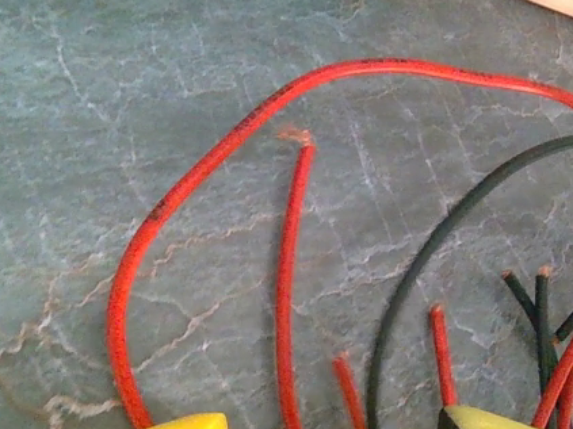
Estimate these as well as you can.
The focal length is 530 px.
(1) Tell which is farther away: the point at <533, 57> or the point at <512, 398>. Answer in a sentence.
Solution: Looking at the point at <533, 57> and the point at <512, 398>, the one further back is the point at <533, 57>.
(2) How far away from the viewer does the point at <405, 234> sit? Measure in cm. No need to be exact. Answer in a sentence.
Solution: The point at <405, 234> is at a depth of 14 cm.
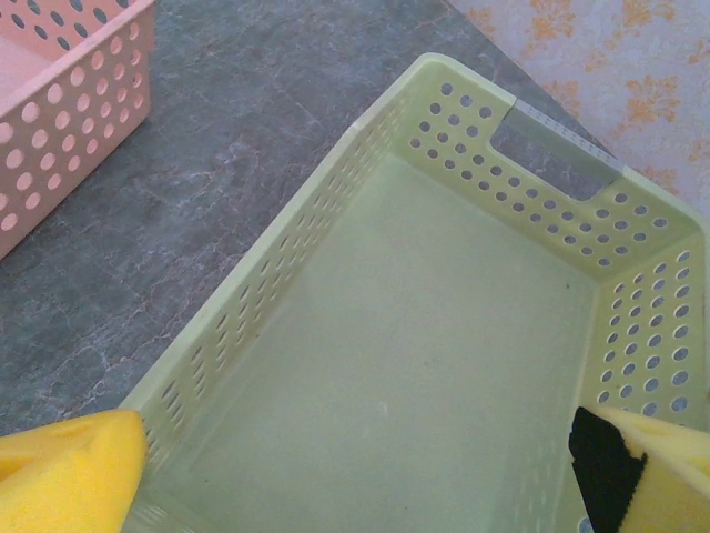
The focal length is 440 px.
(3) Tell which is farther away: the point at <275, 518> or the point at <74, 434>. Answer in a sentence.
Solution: Looking at the point at <275, 518> and the point at <74, 434>, the one further back is the point at <275, 518>.
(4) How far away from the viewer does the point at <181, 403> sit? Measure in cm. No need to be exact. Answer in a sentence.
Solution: The point at <181, 403> is at a depth of 17 cm.
